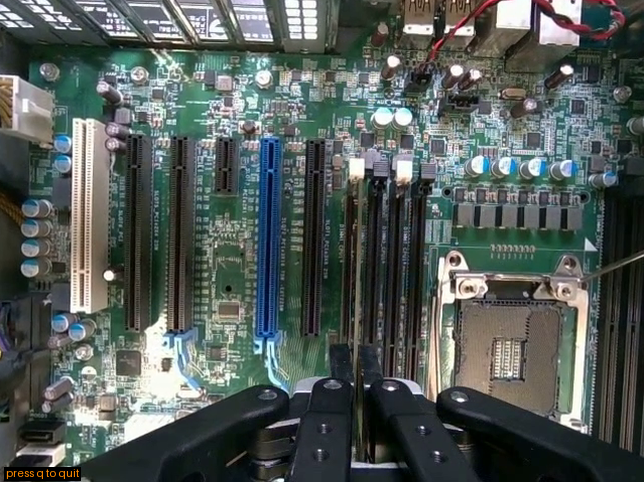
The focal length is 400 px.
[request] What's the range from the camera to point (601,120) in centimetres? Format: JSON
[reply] {"value_cm": 18.8}
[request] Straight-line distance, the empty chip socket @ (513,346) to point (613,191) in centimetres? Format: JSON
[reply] {"value_cm": 8.7}
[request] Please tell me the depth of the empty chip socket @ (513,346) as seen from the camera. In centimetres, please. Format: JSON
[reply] {"value_cm": 18.9}
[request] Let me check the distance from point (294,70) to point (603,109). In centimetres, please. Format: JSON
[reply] {"value_cm": 14.7}
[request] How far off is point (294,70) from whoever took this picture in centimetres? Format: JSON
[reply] {"value_cm": 18.5}
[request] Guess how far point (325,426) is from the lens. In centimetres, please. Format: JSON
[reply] {"value_cm": 8.7}
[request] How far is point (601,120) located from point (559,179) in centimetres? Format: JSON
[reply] {"value_cm": 3.5}
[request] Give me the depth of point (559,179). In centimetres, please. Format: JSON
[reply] {"value_cm": 18.7}
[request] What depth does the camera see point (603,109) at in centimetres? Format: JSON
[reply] {"value_cm": 18.8}
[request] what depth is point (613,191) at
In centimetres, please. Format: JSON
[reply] {"value_cm": 18.6}
